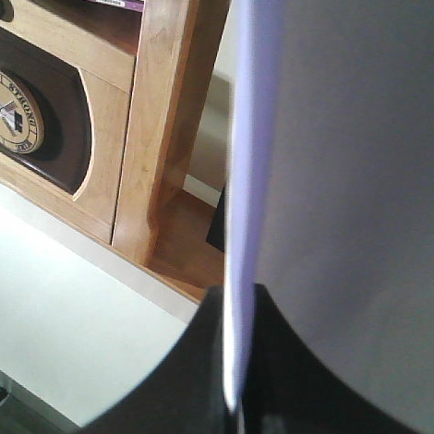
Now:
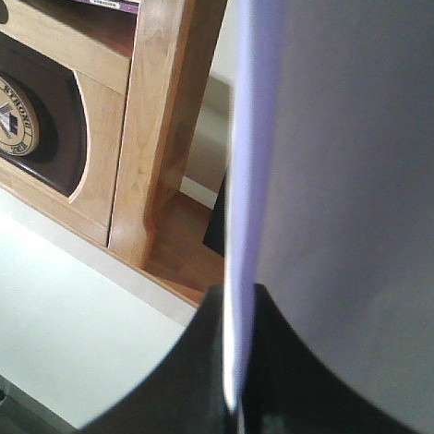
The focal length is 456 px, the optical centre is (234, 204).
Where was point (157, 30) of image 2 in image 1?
[162, 28]
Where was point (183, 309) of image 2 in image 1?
[186, 307]
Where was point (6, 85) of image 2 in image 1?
[11, 83]
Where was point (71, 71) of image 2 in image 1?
[76, 69]
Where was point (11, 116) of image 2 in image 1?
[16, 114]
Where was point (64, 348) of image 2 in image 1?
[67, 346]
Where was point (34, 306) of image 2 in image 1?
[38, 303]
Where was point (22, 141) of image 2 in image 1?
[27, 139]
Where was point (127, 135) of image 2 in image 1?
[132, 133]
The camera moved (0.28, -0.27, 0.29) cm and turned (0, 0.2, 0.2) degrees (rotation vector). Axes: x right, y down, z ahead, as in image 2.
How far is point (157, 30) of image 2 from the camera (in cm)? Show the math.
Same point in image 1: (162, 28)
Lens distortion: small
Corrected for the turn = (162, 28) rotated by (0, -0.2, -0.2) degrees = (160, 28)
Shift in x = 160 - 157 = 3 px, too small to triangulate
Depth ~ 55.1 cm
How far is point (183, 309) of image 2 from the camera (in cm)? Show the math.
Same point in image 1: (186, 307)
Lens distortion: small
Corrected for the turn = (186, 307) rotated by (0, -0.2, -0.2) degrees = (185, 307)
Shift in x = 185 - 183 = 2 px, too small to triangulate
Depth ~ 85.0 cm
